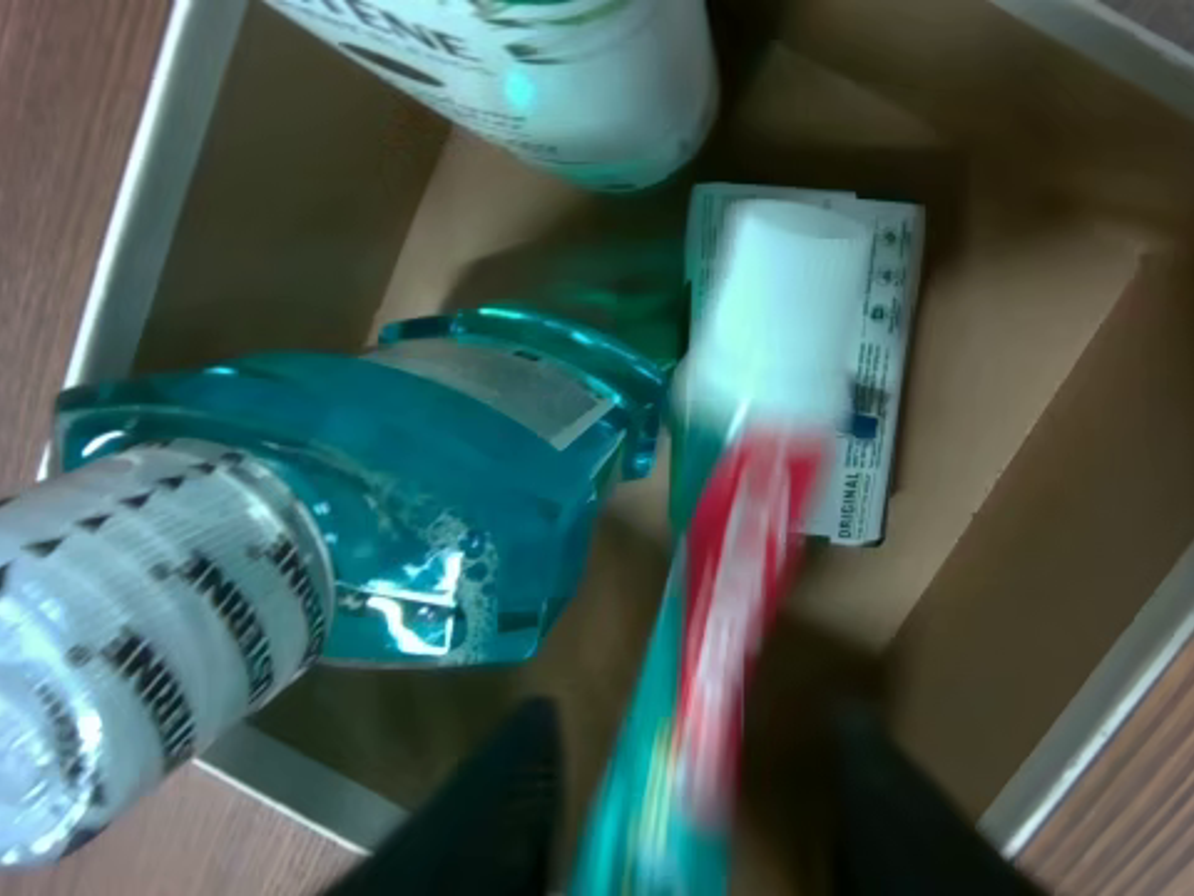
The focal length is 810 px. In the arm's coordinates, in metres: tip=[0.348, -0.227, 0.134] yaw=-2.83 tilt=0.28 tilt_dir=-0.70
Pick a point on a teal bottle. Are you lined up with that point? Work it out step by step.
Teal bottle: pixel (426, 533)
Where the gripper would land: (768, 459)
Offset right in the picture ~ -0.035 m
Offset up in the picture ~ 0.021 m (measured in the arm's xy plane; from this camera angle, the point appears below the landing spot)
Picture right, in the arm's axes = (cos(yaw), sin(yaw)) = (cos(-2.83), sin(-2.83)) = (-0.952, -0.307)
Picture up, in the arm's axes = (-sin(yaw), cos(yaw)) = (0.307, -0.952)
Move = offset right * picture right + offset up * picture up = -0.035 * (-0.952, -0.307) + 0.021 * (0.307, -0.952) = (0.040, -0.009) m
Goal = tip + move = (0.348, -0.227) + (0.040, -0.009) = (0.388, -0.236) m
Length of the move = sqrt(0.040**2 + (-0.009)**2) = 0.041 m
Lined up (within 0.02 m)? 0.041 >= 0.02, so no
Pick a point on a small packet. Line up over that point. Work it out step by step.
Small packet: pixel (884, 374)
Where the gripper would land: (768, 459)
Offset right in the picture ~ 0.028 m
Offset up in the picture ~ 0.029 m
Picture right, in the arm's axes = (cos(yaw), sin(yaw)) = (cos(-2.83), sin(-2.83)) = (-0.952, -0.307)
Picture up, in the arm's axes = (-sin(yaw), cos(yaw)) = (0.307, -0.952)
Move = offset right * picture right + offset up * picture up = 0.028 * (-0.952, -0.307) + 0.029 * (0.307, -0.952) = (-0.018, -0.036) m
Goal = tip + move = (0.348, -0.227) + (-0.018, -0.036) = (0.330, -0.263) m
Length of the move = sqrt((-0.018)**2 + (-0.036)**2) = 0.040 m
Lined up before the move (within 0.02 m)? 0.040 >= 0.02, so no
